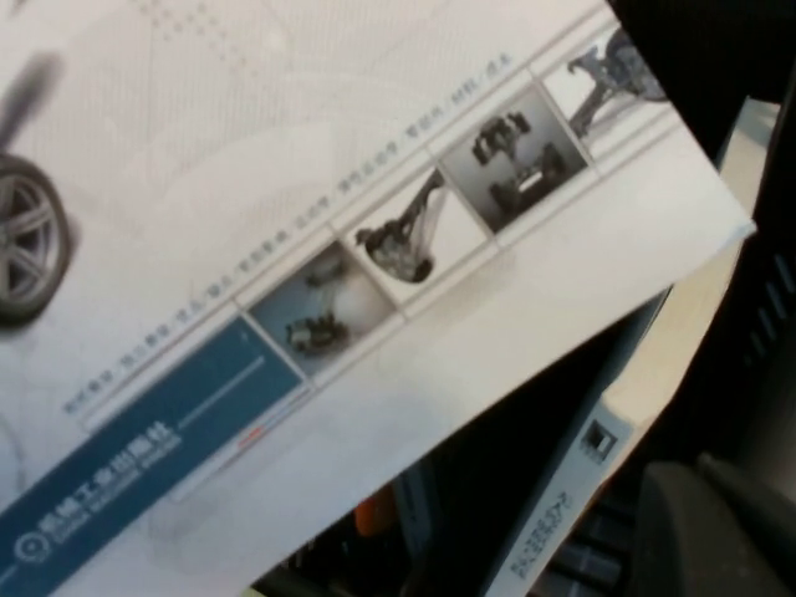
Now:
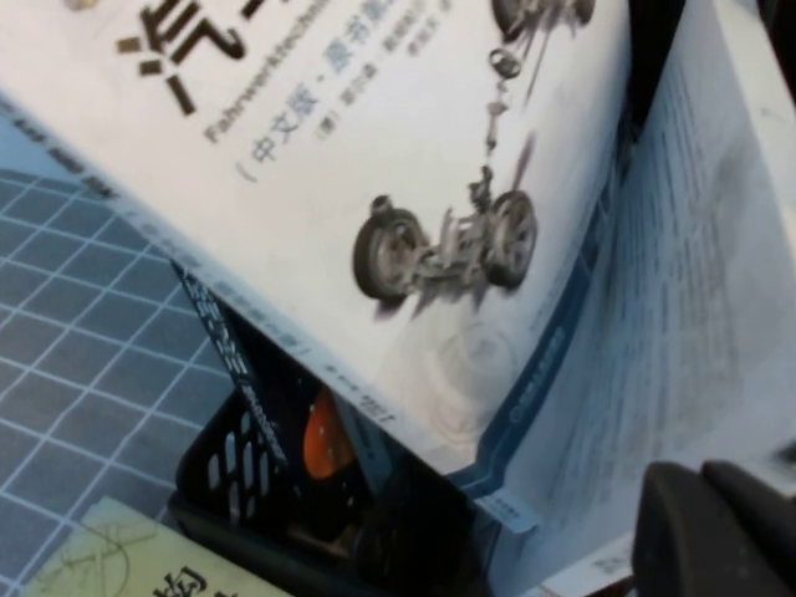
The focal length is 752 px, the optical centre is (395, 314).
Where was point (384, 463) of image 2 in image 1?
[427, 524]
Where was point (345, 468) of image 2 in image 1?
[390, 527]
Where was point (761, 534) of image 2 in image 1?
on the gripper
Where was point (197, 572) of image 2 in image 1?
out of view
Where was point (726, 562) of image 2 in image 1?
on the gripper
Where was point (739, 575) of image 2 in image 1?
on the gripper
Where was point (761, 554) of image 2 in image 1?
on the gripper
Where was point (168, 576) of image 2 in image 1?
out of view
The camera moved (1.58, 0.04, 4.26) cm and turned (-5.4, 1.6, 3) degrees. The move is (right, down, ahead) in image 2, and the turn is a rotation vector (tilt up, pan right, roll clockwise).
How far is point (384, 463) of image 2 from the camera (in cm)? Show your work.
In image 1: (427, 524)
Lens distortion: small
Corrected for the turn = (427, 524) rotated by (5.4, -1.6, -3) degrees = (414, 448)
Parallax in x = 414 - 384 = 30 px
Pixels from centre = 414 - 395 = 19 px
Depth = (focal length * move right - pixels from centre * move ahead) / parallax = (752 * 1.58 - 19 * 4.26) / 30 = (1188.16 - 80.94) / 30 = 1107.22 / 30 = 36.9 cm
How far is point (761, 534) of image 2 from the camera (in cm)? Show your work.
In image 1: it moves with the camera, so can't triangulate
Estimated depth ~ 9.4 cm
